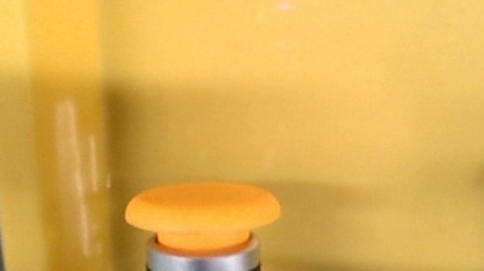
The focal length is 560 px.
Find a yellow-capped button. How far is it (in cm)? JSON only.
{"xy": [204, 220], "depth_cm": 13.1}
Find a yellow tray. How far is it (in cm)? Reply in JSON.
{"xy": [354, 27], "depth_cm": 16.3}
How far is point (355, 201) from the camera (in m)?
0.181
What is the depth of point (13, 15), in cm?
14.1
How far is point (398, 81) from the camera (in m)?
0.167
